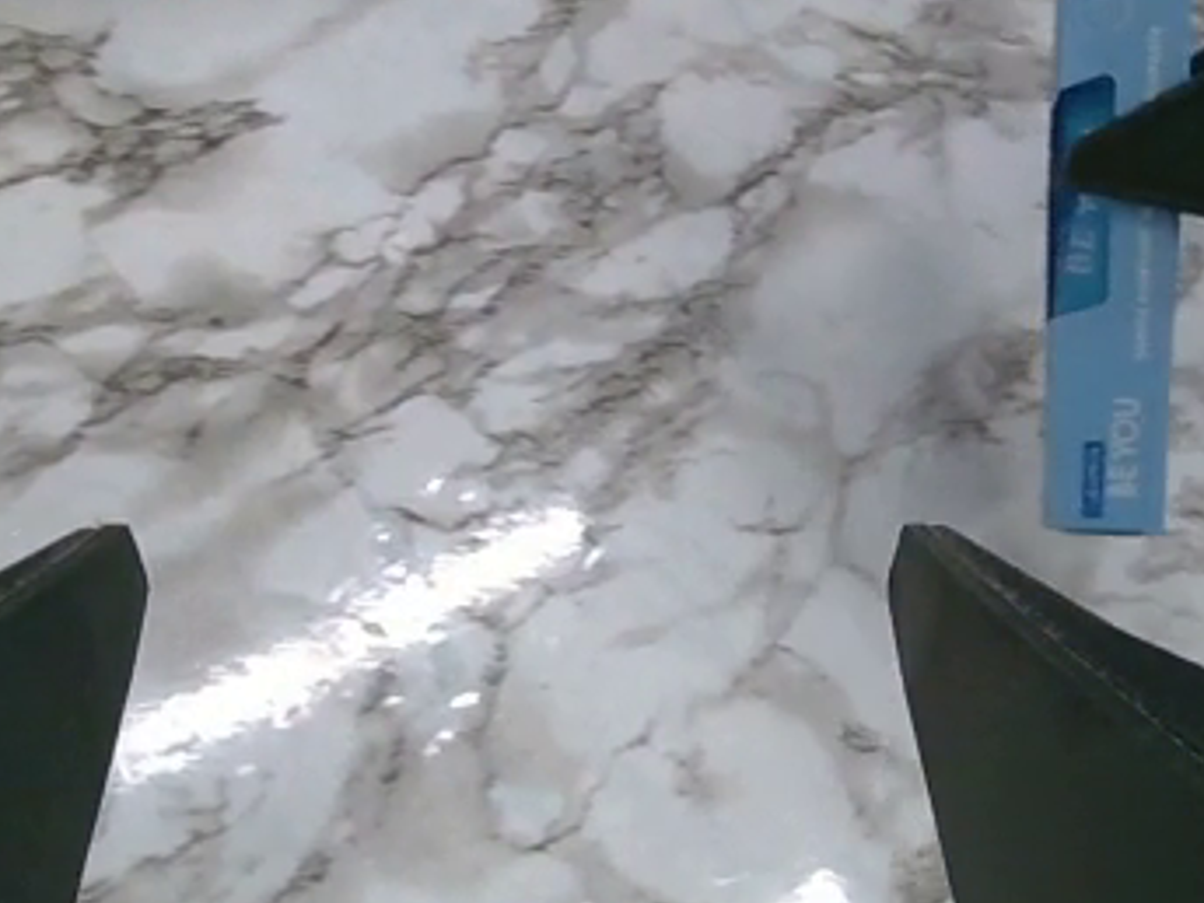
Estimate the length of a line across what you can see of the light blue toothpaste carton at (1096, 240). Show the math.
Real size ~ 3.3 cm
Opposite edges: (1049, 238), (1178, 245)
Apparent size = sqrt((1178 - 1049)**2 + (245 - 238)**2) = 129 px
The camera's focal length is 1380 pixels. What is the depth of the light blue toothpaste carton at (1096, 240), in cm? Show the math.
Distance from the camera = focal length * real size / apparent size = 1380 * 3.3 / 129 = 35.3 cm
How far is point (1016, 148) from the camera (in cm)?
58.5
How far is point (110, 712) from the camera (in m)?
0.141
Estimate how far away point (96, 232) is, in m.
0.386
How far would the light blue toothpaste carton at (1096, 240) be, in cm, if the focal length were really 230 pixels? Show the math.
Distance from the camera = focal length * real size / apparent size = 230 * 3.3 / 129 = 5.9 cm
